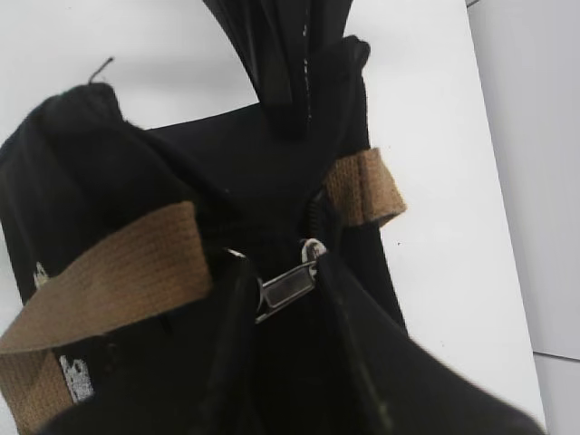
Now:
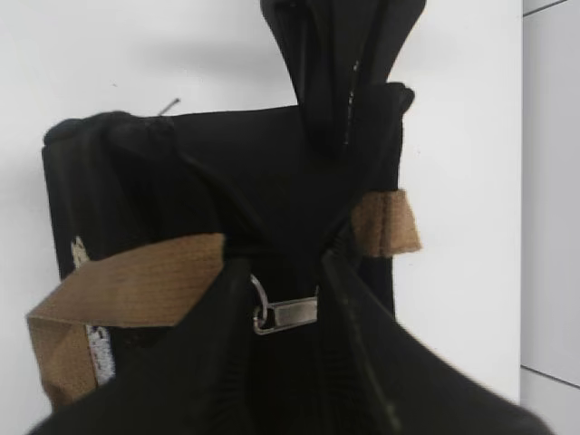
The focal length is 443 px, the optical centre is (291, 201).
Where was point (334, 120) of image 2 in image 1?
[293, 94]
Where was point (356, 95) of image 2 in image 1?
[310, 62]
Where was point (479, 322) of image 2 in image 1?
[483, 311]
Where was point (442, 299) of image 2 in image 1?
[441, 293]
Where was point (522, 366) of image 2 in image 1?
[535, 353]
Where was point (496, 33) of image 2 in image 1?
[444, 24]
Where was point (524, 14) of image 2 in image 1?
[468, 5]
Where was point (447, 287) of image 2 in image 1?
[443, 280]
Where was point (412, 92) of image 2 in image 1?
[368, 45]
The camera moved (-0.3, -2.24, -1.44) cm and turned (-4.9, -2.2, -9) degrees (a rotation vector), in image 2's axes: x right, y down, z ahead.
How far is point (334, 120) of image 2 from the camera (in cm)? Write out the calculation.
In image 1: (293, 94)
Lens distortion: small
With the camera's turn undone = (293, 94) rotated by (4.9, 2.2, 9) degrees = (330, 56)
Disparity in y = 56 - 120 = -64 px
Pixels from centre = 56 - 201 = -145 px
Depth = (focal length * move down - pixels from centre * move ahead) / disparity = (443 * (-2.24) - (-145) * (-1.44)) / (-64) = (-992.32 - 208.8) / (-64) = -1201.12 / (-64) = 18.8 cm
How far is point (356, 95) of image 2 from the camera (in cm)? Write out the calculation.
In image 1: (310, 62)
Lens distortion: small
With the camera's turn undone = (310, 62) rotated by (4.9, 2.2, 9) degrees = (353, 25)
Disparity in y = 25 - 95 = -70 px
Pixels from centre = 25 - 201 = -176 px
Depth = (focal length * move down - pixels from centre * move ahead) / disparity = (443 * (-2.24) - (-176) * (-1.44)) / (-70) = (-992.32 - 253.44) / (-70) = -1245.76 / (-70) = 17.8 cm
